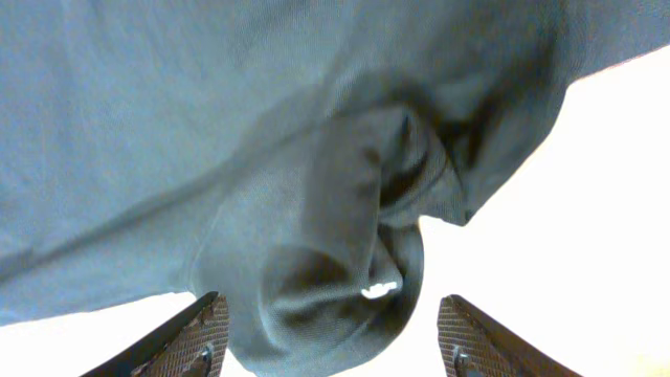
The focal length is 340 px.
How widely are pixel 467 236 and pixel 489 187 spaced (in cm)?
2.9

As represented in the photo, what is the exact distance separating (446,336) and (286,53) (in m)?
0.136

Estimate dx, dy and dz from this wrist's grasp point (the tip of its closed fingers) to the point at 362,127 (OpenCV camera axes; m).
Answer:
(0.015, -0.064, 0.070)

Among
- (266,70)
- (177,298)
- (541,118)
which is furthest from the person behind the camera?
(177,298)

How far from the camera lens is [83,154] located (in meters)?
0.209

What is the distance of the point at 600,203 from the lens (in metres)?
0.155

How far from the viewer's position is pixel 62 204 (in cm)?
22.5

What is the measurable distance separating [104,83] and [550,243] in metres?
0.252

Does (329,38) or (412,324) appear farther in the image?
(412,324)

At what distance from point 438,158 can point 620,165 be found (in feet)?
0.253

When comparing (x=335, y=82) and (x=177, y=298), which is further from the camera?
(x=177, y=298)

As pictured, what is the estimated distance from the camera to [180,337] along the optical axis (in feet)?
0.222

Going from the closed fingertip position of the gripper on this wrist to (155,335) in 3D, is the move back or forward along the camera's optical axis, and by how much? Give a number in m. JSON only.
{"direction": "back", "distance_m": 0.028}

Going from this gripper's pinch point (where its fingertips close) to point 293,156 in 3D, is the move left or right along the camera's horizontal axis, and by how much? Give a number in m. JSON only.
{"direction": "left", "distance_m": 0.020}

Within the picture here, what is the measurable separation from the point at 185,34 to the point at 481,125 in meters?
0.149

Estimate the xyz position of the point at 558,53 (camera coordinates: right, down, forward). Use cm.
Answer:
(9.2, -5.4, 13.6)

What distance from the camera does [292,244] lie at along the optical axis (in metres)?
0.188

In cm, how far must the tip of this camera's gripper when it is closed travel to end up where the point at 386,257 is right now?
9.3

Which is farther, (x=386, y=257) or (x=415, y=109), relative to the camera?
(x=386, y=257)

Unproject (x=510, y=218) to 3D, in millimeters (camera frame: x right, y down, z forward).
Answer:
(89, 16, 168)

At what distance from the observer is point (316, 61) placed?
0.159m

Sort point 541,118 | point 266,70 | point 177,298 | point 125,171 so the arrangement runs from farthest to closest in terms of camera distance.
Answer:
point 177,298 > point 125,171 > point 266,70 > point 541,118

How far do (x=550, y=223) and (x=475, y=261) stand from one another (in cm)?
4.1

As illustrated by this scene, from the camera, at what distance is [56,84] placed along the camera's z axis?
192 mm

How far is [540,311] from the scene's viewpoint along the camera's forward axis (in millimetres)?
185

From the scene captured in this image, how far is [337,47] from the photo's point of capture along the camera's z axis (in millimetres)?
155

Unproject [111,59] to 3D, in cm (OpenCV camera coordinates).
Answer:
(-11.8, -6.9, 18.1)
